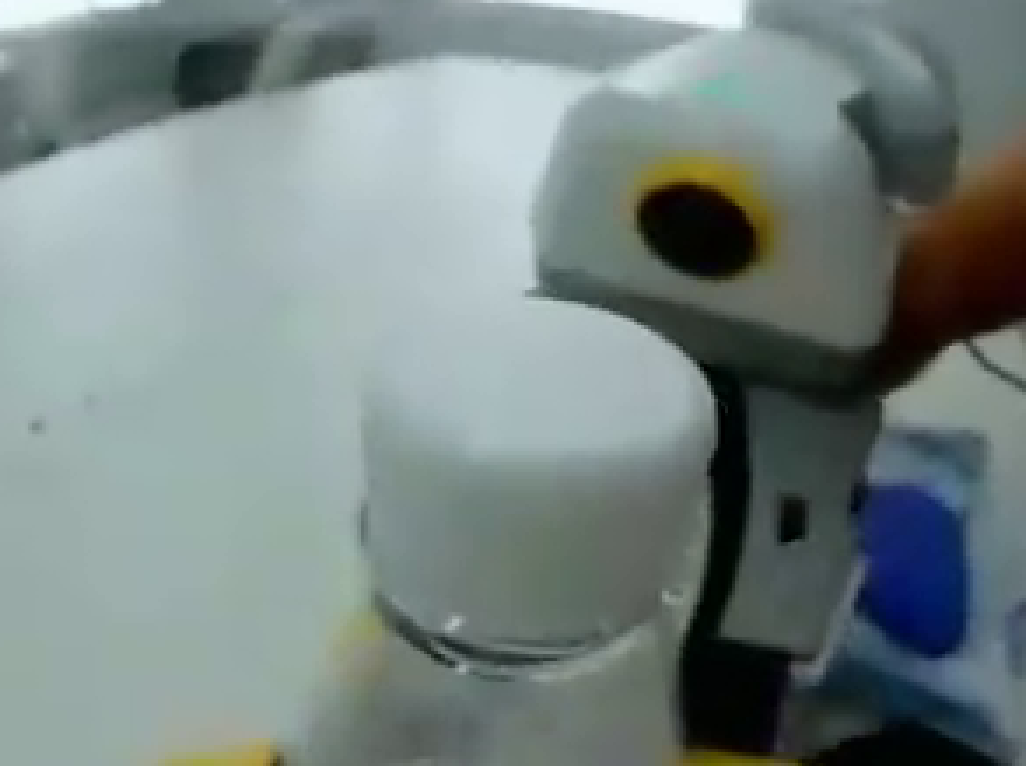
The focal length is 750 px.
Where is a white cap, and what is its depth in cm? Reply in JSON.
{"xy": [534, 477], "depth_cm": 5.9}
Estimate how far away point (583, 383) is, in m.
0.067
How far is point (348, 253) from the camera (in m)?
0.563
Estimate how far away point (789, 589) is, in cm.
13.7
